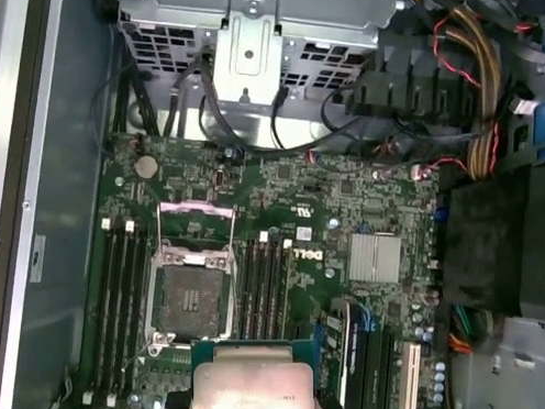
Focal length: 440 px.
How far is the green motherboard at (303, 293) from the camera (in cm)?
38.8
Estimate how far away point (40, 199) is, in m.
0.25
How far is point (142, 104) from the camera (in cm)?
40.3
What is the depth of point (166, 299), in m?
0.38
